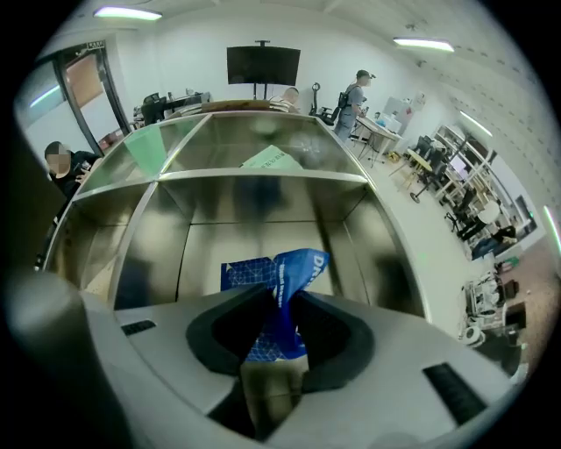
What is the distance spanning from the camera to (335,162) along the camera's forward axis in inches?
7.90

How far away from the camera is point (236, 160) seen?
9.88 inches

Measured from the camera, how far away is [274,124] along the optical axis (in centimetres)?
25.3

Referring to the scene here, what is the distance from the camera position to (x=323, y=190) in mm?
144

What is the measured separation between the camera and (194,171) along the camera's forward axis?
0.360ft

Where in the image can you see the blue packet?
[286, 271]

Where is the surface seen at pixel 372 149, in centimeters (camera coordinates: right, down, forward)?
(216.9, -173.6, 255.2)

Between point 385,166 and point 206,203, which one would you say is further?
point 385,166

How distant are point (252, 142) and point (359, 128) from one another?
3385 millimetres

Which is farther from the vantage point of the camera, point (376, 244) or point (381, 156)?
point (381, 156)

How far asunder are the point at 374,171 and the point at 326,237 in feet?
9.406

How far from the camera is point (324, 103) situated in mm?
2194

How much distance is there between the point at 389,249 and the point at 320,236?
89mm

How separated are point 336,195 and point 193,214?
0.180 m

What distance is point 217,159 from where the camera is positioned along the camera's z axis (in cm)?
24.7

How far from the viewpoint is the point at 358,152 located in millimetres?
2518

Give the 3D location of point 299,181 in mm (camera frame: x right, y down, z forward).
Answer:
(18, -41, 132)

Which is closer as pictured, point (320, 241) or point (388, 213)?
point (388, 213)
